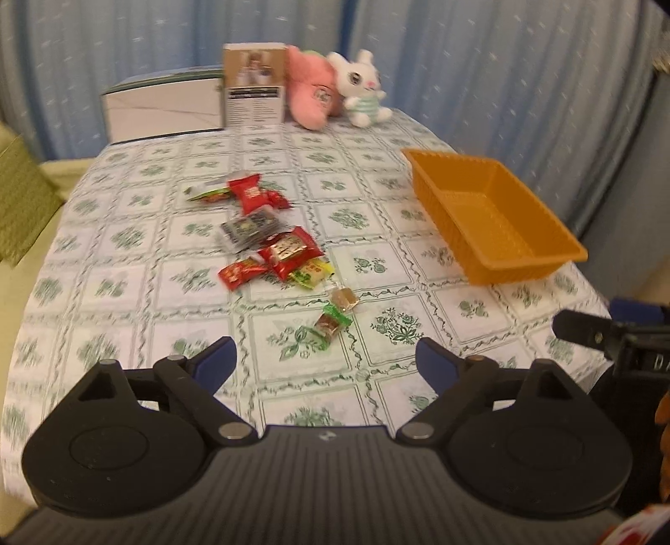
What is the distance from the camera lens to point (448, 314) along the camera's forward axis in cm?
31.9

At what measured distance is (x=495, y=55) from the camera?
71.4cm

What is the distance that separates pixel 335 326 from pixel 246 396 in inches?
3.98

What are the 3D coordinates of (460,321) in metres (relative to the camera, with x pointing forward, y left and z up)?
(0.313, -0.144, -0.060)

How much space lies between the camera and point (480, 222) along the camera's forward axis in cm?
45.7

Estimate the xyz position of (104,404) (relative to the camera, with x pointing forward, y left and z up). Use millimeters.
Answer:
(58, 56, -35)

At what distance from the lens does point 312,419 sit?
230 millimetres

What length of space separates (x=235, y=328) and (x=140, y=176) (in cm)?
34.9

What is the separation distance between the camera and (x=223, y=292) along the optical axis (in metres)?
0.309

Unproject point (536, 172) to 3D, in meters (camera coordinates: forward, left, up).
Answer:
(1.027, -0.852, 0.379)

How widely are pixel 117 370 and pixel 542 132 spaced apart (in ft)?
4.373

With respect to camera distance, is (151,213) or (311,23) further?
(311,23)

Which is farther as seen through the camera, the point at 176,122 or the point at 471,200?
the point at 176,122

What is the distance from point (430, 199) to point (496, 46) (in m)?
0.754

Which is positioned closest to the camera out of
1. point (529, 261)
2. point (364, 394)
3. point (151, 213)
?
point (364, 394)

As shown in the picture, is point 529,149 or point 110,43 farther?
point 529,149

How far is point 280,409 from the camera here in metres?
0.233

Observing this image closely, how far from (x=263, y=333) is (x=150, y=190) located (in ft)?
1.032

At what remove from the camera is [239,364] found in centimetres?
25.7

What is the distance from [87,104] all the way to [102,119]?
3.75 inches

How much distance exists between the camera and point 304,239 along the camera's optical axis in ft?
1.113

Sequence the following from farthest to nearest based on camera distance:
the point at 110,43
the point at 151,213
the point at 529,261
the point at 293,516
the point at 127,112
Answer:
the point at 110,43, the point at 127,112, the point at 151,213, the point at 529,261, the point at 293,516

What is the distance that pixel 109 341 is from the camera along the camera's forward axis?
9.67 inches
